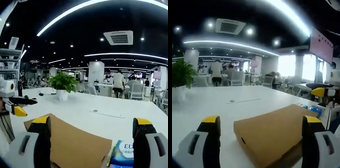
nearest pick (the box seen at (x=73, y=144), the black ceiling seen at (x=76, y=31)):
the box
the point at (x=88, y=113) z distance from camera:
0.55 m
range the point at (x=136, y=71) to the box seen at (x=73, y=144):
3.62 m
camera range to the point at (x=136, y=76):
2.72 m
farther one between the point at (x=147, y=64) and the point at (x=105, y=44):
the point at (x=147, y=64)
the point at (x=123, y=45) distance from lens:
2.80 m
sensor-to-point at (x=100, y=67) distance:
5.36 m
